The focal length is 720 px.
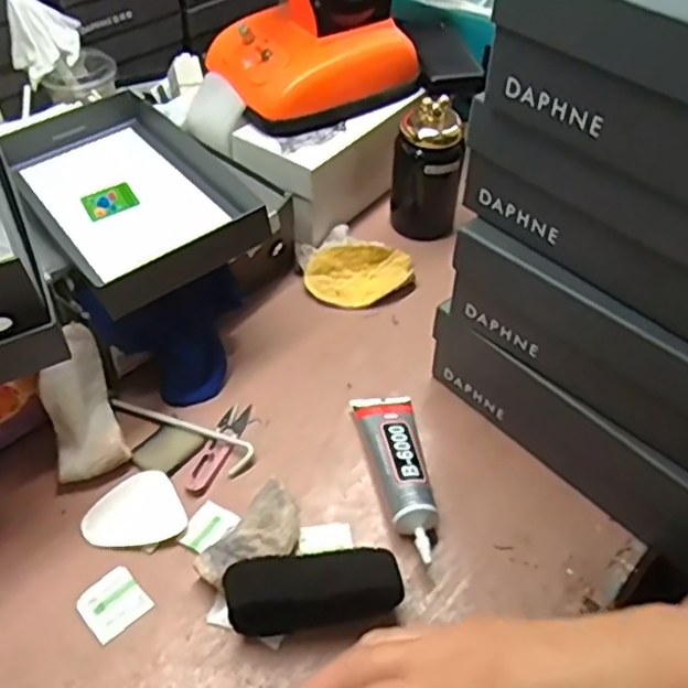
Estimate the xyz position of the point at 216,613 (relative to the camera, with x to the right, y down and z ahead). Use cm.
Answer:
(-9.7, 20.6, 55.2)

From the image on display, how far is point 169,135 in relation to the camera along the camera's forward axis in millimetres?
757

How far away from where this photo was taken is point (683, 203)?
0.423 m

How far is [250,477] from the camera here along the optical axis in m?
0.638

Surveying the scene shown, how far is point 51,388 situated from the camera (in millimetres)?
610

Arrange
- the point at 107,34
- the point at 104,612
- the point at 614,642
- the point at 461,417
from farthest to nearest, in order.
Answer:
the point at 107,34
the point at 461,417
the point at 104,612
the point at 614,642

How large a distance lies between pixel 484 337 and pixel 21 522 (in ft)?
1.382

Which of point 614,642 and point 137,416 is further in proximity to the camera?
point 137,416

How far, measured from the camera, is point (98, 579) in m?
0.573

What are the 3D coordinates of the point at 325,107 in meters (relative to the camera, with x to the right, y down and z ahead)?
(-0.020, -0.259, 0.794)

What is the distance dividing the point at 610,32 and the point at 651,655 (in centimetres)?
31.8

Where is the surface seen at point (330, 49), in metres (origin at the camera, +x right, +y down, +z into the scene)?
(-0.015, -0.322, 0.789)

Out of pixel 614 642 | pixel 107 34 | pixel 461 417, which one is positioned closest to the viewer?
pixel 614 642

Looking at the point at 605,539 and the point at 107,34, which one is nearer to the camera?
the point at 605,539

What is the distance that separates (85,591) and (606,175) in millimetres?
486

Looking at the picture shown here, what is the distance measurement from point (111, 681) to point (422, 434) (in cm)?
32.7

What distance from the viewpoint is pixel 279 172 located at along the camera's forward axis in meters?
0.781

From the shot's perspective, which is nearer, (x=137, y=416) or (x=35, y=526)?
(x=35, y=526)

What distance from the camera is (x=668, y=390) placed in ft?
1.617

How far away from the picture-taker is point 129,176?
74.8cm

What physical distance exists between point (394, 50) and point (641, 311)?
46.4cm

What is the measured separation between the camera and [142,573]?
574mm

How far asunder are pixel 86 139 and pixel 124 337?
0.926 ft
